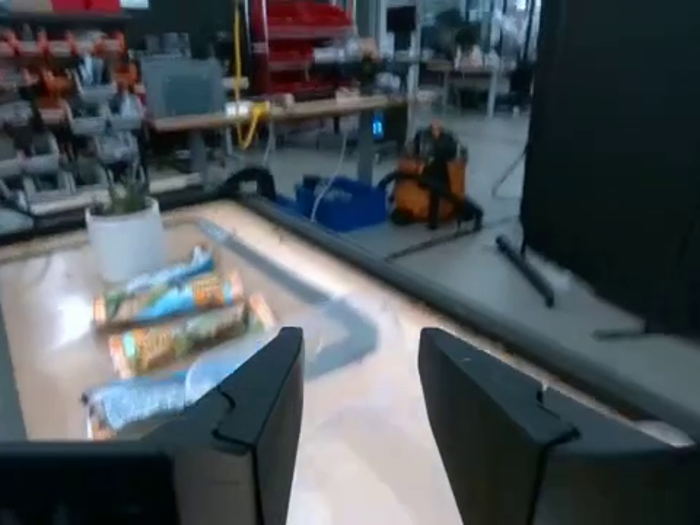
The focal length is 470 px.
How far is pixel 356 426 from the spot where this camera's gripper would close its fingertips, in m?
0.22

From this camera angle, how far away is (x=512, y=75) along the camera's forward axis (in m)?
6.19

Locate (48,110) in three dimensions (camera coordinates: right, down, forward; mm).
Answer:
(-1247, -631, 1873)

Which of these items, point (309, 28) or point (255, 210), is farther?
point (309, 28)

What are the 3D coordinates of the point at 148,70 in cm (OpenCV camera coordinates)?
(-88.3, -83.7, 201.1)

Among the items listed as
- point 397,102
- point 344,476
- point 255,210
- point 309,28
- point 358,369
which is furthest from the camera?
point 309,28

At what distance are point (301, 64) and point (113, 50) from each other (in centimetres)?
264.4

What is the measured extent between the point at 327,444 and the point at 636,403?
202 millimetres

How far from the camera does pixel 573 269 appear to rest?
234.1 cm

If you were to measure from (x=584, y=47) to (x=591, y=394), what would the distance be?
7.138 feet

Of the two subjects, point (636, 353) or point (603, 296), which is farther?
point (603, 296)

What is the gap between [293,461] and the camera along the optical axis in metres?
0.09

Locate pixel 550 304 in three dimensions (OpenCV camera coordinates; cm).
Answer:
(86.8, 18.1, 212.1)

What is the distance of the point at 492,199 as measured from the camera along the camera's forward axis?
11.288ft

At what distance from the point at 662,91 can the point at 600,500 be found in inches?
83.59

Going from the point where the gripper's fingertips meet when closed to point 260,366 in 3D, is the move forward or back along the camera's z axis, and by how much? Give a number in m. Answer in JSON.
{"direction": "back", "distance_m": 0.028}

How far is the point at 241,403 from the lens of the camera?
0.07 meters

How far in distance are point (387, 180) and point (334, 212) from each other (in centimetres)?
43.9

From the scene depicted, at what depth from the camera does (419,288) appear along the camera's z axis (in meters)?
0.46

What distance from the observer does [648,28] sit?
178.3 cm

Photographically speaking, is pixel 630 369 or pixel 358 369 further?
pixel 630 369

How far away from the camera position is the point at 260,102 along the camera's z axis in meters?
2.46

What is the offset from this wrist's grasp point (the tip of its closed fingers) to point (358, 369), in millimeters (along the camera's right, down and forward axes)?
(3, 63, 254)

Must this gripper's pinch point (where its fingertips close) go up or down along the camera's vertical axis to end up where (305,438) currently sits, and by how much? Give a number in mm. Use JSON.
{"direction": "down", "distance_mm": 92}

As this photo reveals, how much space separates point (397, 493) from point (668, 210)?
1.95m

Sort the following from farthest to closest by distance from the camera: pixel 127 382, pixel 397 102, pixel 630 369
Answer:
pixel 397 102, pixel 630 369, pixel 127 382

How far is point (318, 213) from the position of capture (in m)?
2.84
